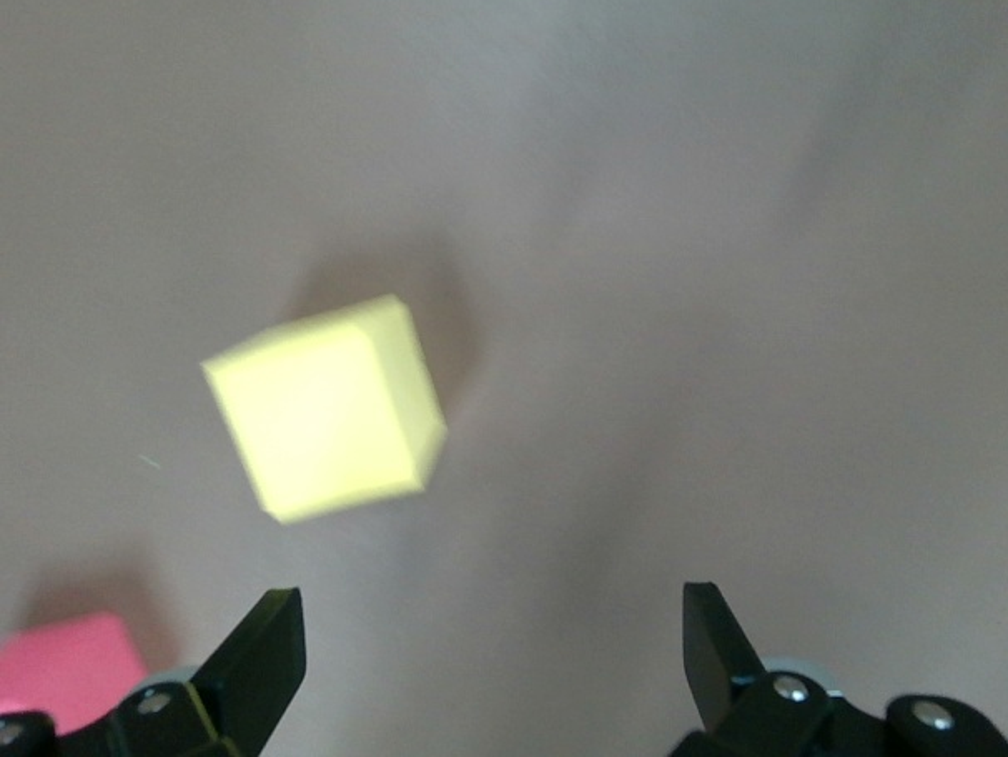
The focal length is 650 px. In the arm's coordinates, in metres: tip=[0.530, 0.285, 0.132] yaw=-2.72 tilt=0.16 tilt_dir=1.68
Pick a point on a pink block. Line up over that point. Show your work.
Pink block: at (72, 669)
Going straight down, the gripper lands at: (523, 413)
Error right in the image ≈ -0.227 m
Error up in the image ≈ -0.130 m
Image right, in the arm's axes = (cos(yaw), sin(yaw)) = (cos(-2.72), sin(-2.72)) = (-0.912, -0.409)
Image up, in the arm's axes = (-sin(yaw), cos(yaw)) = (0.409, -0.912)
Move = error right × image right + error up × image up = -0.227 × (-0.912, -0.409) + (-0.130) × (0.409, -0.912) = (0.154, 0.211) m
Goal = tip + move = (0.530, 0.285) + (0.154, 0.211) = (0.684, 0.496) m
Length of the move = √(0.154² + 0.211²) = 0.261 m
Lined up before moving (within 0.02 m)? 0.261 ≥ 0.02, so no
